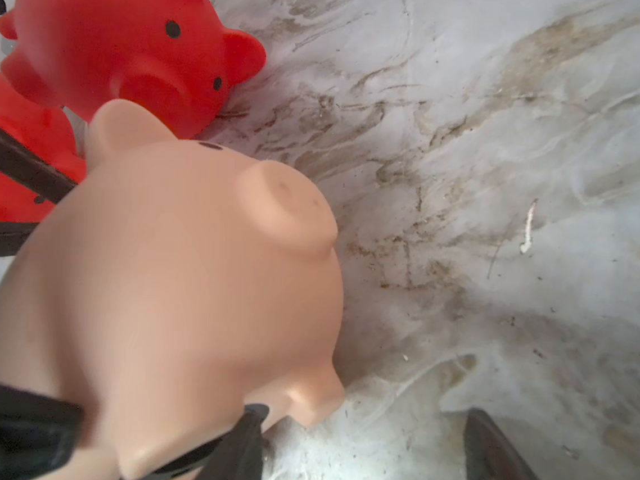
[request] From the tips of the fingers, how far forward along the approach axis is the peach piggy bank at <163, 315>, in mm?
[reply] 6 millimetres
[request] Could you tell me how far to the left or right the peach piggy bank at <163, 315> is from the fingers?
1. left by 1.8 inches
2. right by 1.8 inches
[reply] 1. left by 1.8 inches
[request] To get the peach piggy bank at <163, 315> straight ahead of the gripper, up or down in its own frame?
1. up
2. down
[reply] 1. up
